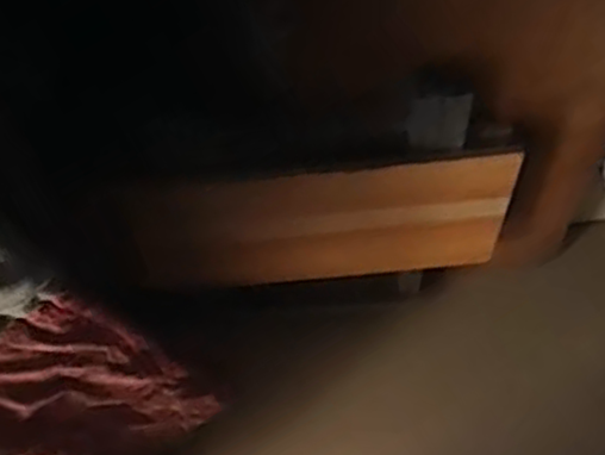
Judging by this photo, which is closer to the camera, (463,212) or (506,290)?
(463,212)

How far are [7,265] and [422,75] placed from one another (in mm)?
710

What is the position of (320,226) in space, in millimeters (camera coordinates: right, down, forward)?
(29, -1, 1319)

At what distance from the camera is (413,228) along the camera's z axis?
1.353 meters

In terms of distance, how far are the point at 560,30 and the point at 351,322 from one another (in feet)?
2.175

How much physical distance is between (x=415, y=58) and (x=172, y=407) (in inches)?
21.99

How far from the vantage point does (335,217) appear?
4.292 feet

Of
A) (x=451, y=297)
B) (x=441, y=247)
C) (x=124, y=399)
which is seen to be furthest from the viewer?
(x=451, y=297)

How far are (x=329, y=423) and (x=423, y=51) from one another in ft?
2.300

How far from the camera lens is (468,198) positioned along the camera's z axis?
1.299 m

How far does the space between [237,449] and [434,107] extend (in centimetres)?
70.7

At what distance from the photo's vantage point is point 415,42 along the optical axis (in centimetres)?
111.2

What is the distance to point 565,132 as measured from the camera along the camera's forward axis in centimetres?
130.5

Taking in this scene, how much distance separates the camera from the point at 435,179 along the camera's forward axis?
1261mm

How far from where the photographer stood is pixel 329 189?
49.87 inches

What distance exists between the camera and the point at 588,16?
3.664 feet

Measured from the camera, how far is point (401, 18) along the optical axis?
108.7 centimetres

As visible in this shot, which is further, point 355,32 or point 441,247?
point 441,247

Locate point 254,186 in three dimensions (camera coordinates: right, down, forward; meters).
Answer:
(-0.072, -0.061, 1.244)

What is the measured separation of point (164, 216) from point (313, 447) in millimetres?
516

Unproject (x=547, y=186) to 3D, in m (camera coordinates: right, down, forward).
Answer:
(0.414, -0.069, 1.430)

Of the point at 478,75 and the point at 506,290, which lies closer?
the point at 478,75

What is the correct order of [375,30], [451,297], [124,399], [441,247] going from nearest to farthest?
[124,399] → [375,30] → [441,247] → [451,297]
